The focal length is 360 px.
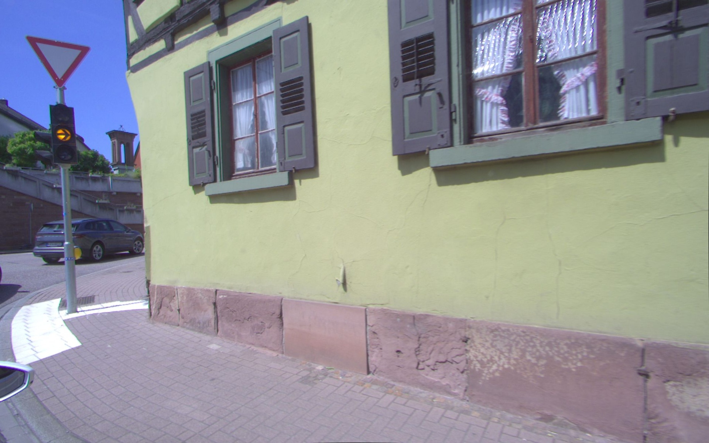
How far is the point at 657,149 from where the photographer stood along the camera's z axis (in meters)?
2.09

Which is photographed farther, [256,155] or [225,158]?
[256,155]

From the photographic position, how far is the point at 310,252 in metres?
3.61

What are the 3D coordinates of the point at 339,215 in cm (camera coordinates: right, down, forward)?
(-14, -12, 341)

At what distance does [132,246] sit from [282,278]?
15426 millimetres

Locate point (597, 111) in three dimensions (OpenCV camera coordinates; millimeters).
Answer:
(1639, -756, 2447)

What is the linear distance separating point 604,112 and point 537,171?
1.78ft

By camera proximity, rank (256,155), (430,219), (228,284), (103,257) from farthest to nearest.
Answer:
(103,257) > (256,155) > (228,284) > (430,219)

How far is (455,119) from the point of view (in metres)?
2.72

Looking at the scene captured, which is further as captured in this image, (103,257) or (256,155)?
(103,257)

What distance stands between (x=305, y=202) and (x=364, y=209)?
695 mm

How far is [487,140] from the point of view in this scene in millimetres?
2748

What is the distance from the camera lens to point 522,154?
7.98ft

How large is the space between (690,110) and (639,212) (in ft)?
1.88

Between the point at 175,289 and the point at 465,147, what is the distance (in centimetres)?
408

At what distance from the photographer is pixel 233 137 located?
441cm

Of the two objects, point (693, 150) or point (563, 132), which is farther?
point (563, 132)

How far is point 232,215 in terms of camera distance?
166 inches

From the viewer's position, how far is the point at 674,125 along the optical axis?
2.03m

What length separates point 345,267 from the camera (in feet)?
11.0

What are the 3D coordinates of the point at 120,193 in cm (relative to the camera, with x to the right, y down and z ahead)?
(-2000, -281, 3098)

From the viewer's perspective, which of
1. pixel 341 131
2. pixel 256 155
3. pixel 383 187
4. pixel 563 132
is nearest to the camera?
pixel 563 132

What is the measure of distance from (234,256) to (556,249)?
3292mm
